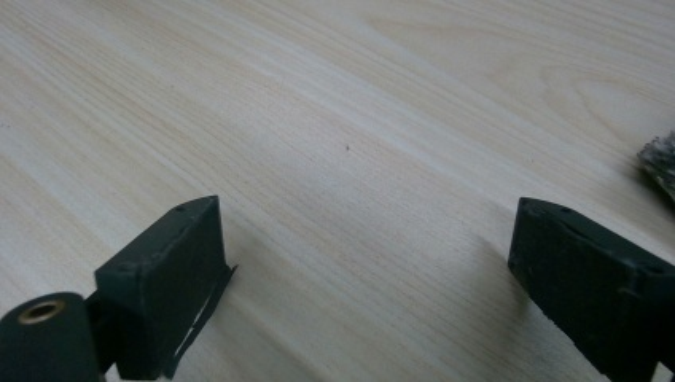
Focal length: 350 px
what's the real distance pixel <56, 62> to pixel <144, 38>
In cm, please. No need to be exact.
~4 centimeters

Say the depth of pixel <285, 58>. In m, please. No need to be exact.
~0.14 meters

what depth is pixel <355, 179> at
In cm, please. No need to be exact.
~12 centimeters

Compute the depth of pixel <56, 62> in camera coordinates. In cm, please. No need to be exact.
~14 centimeters

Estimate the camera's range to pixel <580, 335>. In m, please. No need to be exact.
~0.07 meters

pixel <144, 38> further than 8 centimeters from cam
yes

